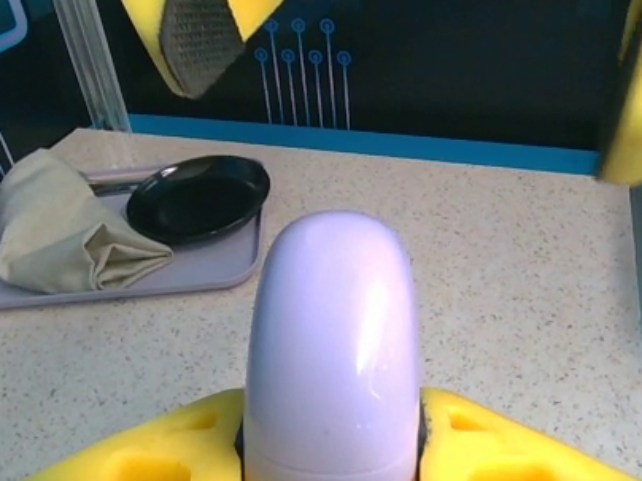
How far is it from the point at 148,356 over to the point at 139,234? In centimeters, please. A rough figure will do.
15 centimeters
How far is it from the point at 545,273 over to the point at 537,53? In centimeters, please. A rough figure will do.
27 centimeters
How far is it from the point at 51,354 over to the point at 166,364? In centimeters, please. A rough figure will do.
10 centimeters
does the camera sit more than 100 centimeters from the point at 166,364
Nope
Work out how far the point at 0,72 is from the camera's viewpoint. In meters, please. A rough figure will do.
0.73 meters
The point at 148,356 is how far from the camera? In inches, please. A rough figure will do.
20 inches
